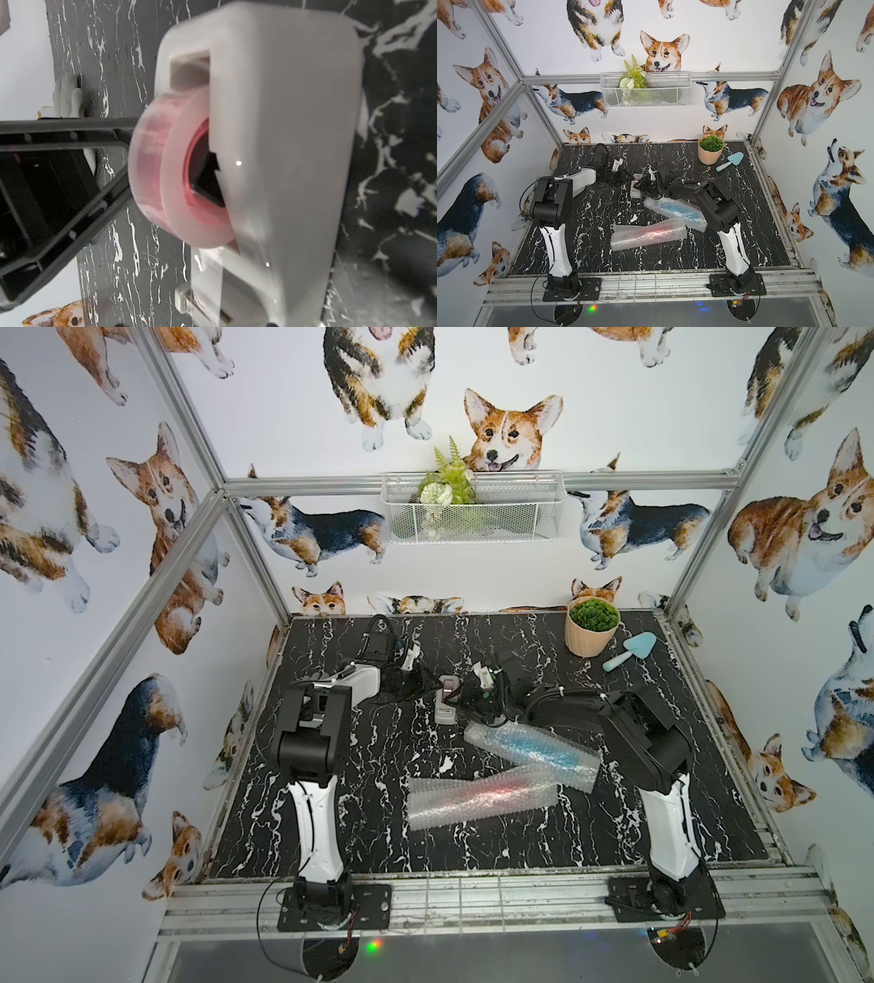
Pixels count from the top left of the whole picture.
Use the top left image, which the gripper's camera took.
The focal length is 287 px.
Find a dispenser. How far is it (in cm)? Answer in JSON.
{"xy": [286, 136], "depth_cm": 8.2}
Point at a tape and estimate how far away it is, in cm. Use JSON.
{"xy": [175, 180], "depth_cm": 8.1}
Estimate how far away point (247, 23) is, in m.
0.072
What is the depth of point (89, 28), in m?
0.308
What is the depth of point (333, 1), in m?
0.100
